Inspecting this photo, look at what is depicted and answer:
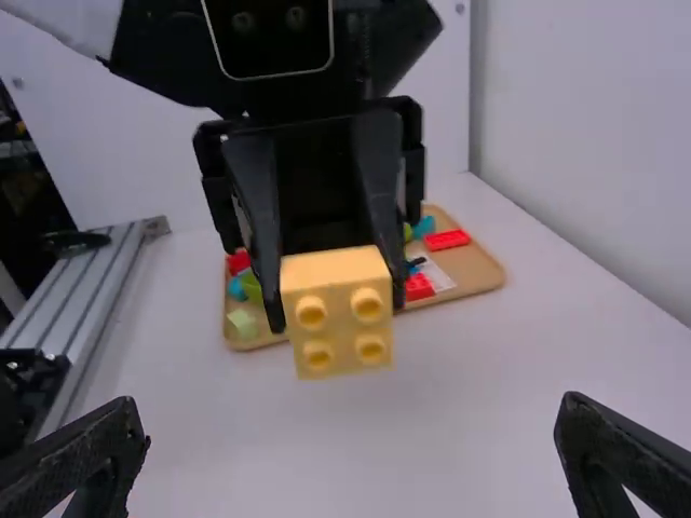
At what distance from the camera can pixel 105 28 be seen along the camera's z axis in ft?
0.65

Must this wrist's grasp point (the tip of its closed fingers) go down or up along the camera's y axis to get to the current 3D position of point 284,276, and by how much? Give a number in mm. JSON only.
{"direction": "up", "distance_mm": 31}

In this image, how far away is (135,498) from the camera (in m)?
0.37

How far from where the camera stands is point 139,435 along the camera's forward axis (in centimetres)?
9.5

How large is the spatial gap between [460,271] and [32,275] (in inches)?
68.98

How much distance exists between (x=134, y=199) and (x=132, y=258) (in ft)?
0.51

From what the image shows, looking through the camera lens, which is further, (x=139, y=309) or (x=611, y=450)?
(x=139, y=309)

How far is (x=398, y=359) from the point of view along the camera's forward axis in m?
0.47

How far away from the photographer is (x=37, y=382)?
42.8 cm

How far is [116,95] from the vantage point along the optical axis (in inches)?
27.98

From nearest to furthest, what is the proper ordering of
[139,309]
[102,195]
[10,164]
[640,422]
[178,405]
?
[640,422] < [178,405] < [139,309] < [102,195] < [10,164]

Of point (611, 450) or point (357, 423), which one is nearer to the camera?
point (611, 450)

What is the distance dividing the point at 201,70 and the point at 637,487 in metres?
0.23

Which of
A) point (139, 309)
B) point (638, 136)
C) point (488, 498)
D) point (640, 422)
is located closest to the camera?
point (488, 498)

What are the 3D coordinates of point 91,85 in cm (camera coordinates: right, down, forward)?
(-42.7, -29.8, 69.9)

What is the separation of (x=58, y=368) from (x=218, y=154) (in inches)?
16.01

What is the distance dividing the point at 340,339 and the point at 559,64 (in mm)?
641

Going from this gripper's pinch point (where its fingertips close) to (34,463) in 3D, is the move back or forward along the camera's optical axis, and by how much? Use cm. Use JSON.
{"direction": "back", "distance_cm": 3.0}

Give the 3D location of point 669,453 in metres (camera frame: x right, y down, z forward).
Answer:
(0.050, 0.029, 0.065)

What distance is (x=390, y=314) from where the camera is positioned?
0.12m

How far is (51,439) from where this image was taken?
2.81 inches

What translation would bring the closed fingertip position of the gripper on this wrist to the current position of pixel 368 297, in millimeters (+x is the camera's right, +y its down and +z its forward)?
(5, -26, 19)

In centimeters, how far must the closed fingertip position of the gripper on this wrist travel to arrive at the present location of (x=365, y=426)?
32.8

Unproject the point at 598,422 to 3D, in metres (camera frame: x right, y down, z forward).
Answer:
(0.047, 0.030, 0.079)

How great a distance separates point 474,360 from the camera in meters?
0.45

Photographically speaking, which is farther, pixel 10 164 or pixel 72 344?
pixel 10 164

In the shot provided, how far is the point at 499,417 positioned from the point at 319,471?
0.561 feet
